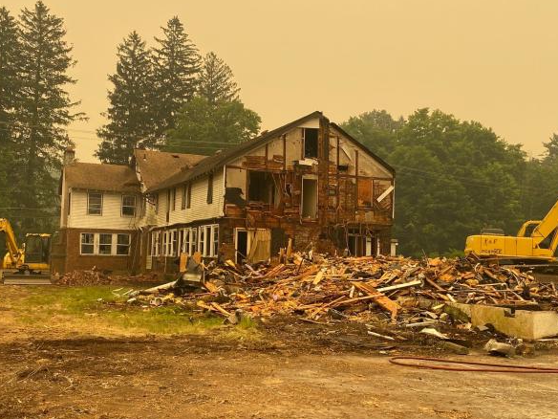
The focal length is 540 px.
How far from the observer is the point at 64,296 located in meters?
22.4

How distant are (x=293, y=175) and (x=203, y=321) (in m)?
14.3

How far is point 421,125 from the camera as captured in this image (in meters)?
66.1

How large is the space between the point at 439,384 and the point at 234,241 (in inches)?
767

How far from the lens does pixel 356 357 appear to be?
10.9m

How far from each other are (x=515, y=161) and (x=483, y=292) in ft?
191

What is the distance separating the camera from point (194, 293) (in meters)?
19.9

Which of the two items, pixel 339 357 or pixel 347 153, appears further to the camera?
pixel 347 153

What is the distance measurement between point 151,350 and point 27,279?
73.5 ft

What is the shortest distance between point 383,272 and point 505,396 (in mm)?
11925

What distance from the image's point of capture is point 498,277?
17776 millimetres

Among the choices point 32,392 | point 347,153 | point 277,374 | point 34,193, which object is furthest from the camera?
point 34,193

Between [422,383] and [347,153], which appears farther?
[347,153]

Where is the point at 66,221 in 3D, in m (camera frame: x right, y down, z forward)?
(-14.68, 0.86, 38.22)

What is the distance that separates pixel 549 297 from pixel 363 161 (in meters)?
16.0

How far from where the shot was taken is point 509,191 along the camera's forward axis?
5965cm

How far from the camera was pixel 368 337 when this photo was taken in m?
13.0

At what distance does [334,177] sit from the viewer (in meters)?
29.0

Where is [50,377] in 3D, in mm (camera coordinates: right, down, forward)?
(-3288, 2425, 7889)

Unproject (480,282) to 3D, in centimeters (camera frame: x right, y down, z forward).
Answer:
(678, 246, 1761)

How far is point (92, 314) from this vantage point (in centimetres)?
1660

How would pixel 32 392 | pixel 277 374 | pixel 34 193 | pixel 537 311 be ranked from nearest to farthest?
pixel 32 392, pixel 277 374, pixel 537 311, pixel 34 193

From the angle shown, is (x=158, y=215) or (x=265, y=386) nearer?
(x=265, y=386)
